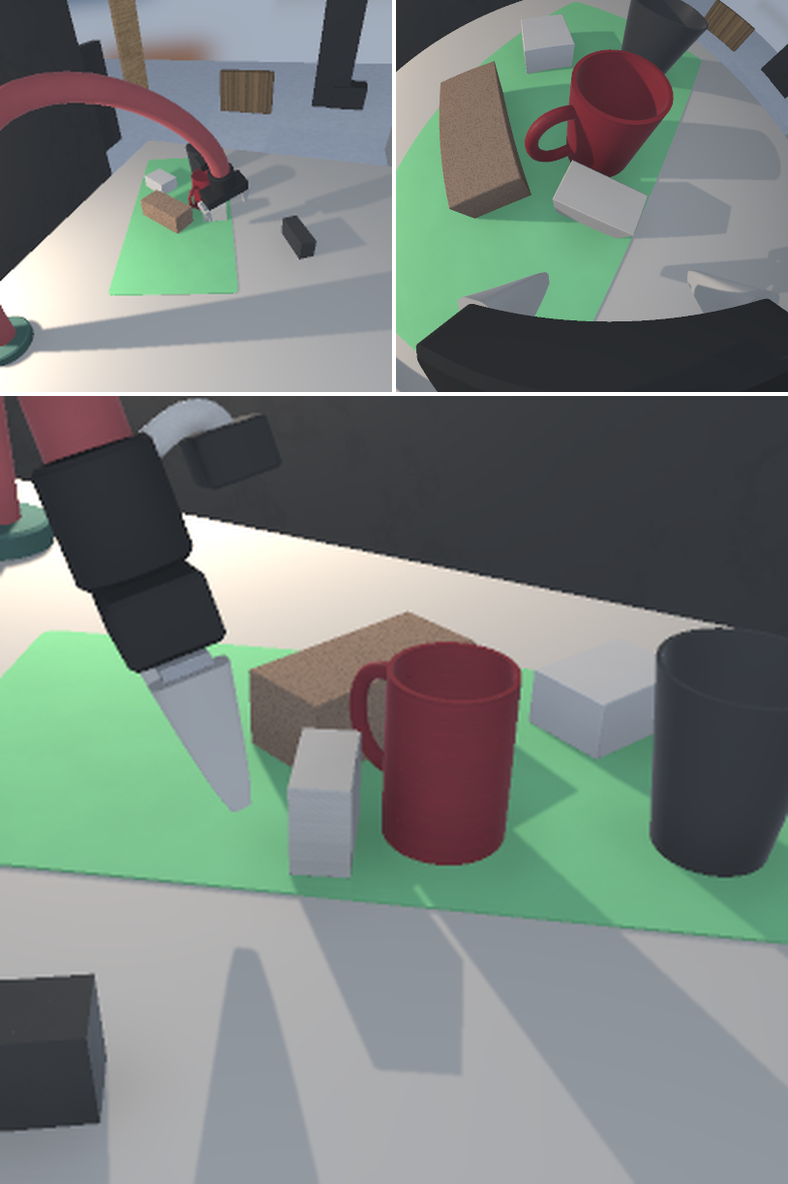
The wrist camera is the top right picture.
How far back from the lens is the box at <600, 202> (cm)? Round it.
14
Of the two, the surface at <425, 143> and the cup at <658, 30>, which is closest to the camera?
cup at <658, 30>
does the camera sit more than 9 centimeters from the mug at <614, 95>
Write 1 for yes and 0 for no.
1
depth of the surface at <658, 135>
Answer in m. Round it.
0.22
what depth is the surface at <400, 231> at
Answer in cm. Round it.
16
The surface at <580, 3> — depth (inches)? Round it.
11
